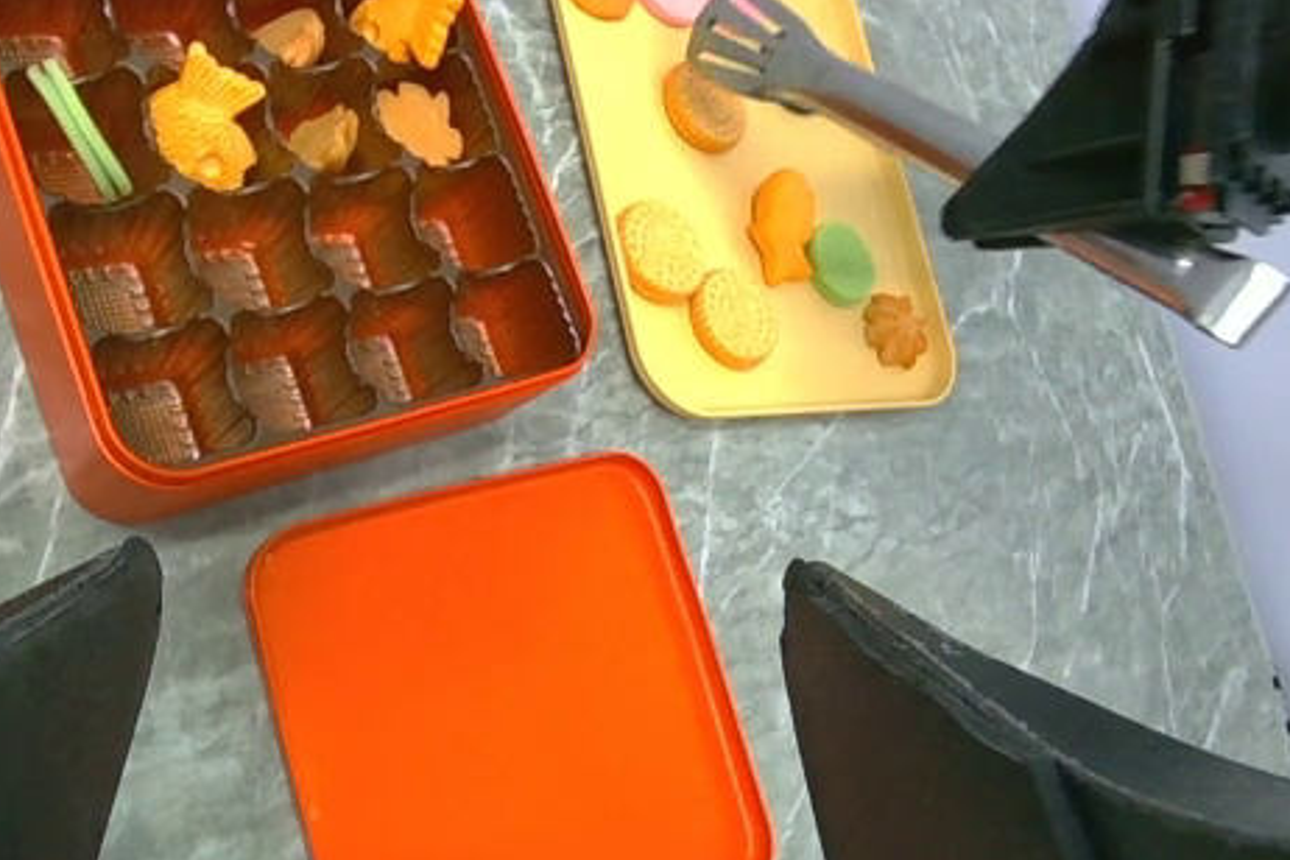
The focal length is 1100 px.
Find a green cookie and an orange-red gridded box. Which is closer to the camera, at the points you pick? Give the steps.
Green cookie: pixel (839, 252), depth ≈ 56.5 cm
Orange-red gridded box: pixel (118, 484), depth ≈ 31.7 cm
Depths: 31.7 < 56.5
Answer: orange-red gridded box
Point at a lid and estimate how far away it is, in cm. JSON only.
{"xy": [517, 755], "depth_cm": 40.3}
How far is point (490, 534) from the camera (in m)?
0.421
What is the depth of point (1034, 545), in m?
0.604
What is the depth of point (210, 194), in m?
0.356
